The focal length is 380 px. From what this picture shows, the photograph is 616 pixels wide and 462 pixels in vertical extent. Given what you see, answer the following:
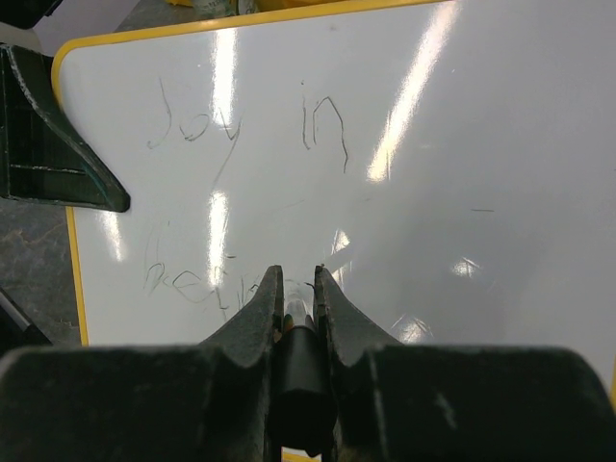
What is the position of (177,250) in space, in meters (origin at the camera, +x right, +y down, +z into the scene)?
(-0.090, 0.013, 0.263)

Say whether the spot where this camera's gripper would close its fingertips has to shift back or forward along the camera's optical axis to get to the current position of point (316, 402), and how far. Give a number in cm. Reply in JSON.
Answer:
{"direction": "back", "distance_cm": 7.6}

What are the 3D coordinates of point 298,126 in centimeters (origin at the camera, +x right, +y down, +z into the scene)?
(-0.5, -6.4, 22.8)

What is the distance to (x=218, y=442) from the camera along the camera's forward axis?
0.04 meters

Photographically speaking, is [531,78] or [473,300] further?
[473,300]

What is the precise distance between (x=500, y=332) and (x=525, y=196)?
0.08 meters

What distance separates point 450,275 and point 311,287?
0.09 metres

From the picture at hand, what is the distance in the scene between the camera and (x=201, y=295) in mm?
263

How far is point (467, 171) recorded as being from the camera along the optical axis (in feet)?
0.68

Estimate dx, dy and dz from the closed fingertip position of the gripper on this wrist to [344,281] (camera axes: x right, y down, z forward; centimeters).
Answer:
(2.6, 1.3, 8.7)

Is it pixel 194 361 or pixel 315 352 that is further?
pixel 315 352

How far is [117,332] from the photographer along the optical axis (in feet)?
0.94

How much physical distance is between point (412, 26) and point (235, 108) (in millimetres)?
113

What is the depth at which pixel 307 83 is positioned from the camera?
8.75 inches

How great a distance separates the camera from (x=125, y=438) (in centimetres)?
3.0

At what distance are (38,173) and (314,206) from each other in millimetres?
198

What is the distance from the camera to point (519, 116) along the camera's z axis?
0.646 feet

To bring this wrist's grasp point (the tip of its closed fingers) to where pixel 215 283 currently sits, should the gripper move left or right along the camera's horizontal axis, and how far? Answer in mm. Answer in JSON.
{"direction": "left", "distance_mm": 61}

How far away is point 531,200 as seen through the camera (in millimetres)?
202

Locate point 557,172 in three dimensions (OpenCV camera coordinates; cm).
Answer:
(13.3, -3.1, 19.7)

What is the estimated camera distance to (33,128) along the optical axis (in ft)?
0.84

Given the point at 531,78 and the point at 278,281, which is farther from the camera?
the point at 531,78

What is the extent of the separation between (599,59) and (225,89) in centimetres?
20.2

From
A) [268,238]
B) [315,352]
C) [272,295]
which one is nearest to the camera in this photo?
[315,352]

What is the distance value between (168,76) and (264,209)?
0.11 m

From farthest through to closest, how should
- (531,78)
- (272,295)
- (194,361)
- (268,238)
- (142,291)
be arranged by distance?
(142,291)
(268,238)
(531,78)
(272,295)
(194,361)

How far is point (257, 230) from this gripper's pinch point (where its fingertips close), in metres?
0.10
